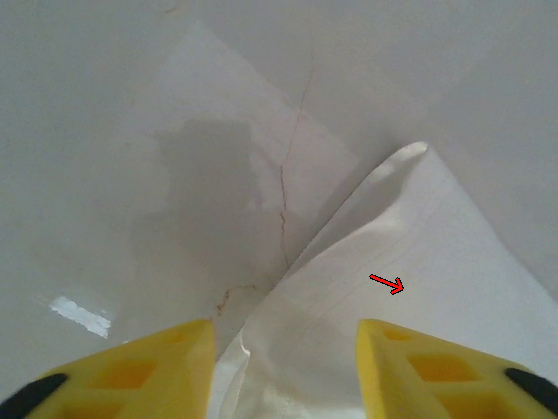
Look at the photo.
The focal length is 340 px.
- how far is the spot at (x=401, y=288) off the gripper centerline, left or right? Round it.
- 2 in right
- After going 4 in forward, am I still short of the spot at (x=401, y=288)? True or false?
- false
